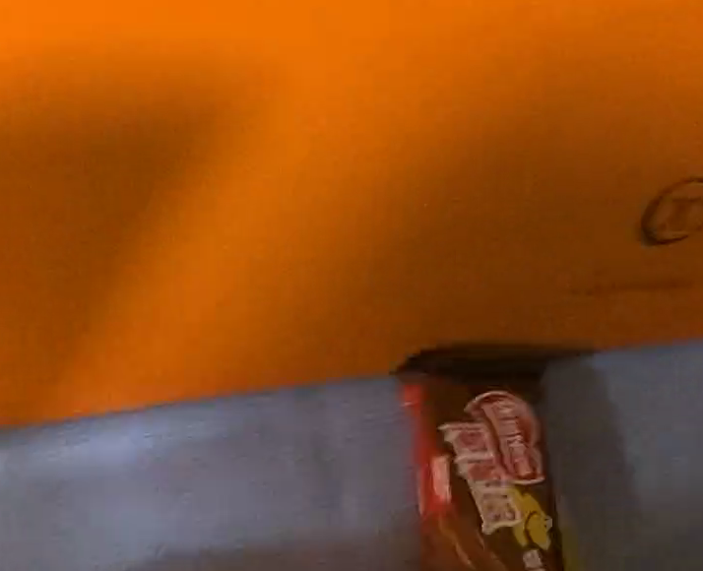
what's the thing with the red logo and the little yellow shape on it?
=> a brown and red printed package
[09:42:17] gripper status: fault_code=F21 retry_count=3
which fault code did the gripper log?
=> the gripper logged fault code F21.
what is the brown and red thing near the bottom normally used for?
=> it looks like product packaging, so it's for holding and protecting whatever is sold inside.
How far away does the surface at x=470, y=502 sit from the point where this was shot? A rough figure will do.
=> 10 cm
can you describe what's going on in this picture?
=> a big plain orange surface fills most of the view, with part of a dark round mark at its right edge. below it is a grey-blue surface, where a brown and red package with a logo is partly in view. the picture is a bit blurry and tilted.
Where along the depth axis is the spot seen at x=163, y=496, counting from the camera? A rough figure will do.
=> 11 cm
